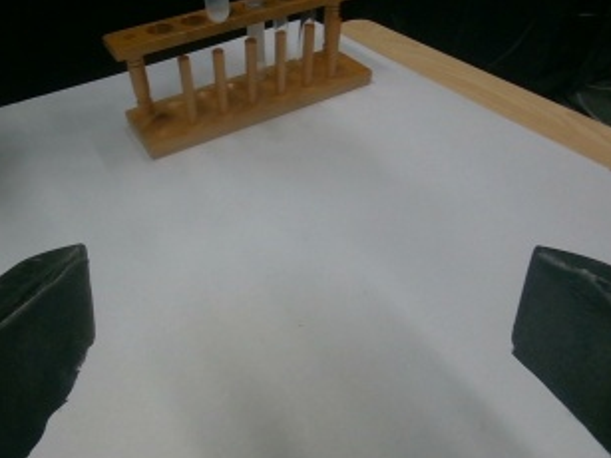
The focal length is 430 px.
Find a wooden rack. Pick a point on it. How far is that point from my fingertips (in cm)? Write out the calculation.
Where the fingertips would meet: pixel (292, 261), depth ≈ 11.2 cm
Wooden rack: pixel (184, 120), depth ≈ 39.0 cm
Forward = object depth - fingertip depth = 39.0 - 11.2 = 27.8 cm
Right of the fingertips ≈ -7.6 cm
Down from the fingertips ≈ -11.1 cm
Straight-line distance = sqrt(forward^2 + right^2 + down^2) = sqrt(27.8^2 + (-7.6)^2 + (-11.1)^2) = 30.9 cm
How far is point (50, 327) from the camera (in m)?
0.073
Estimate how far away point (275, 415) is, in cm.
22.0
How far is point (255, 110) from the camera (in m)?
0.399
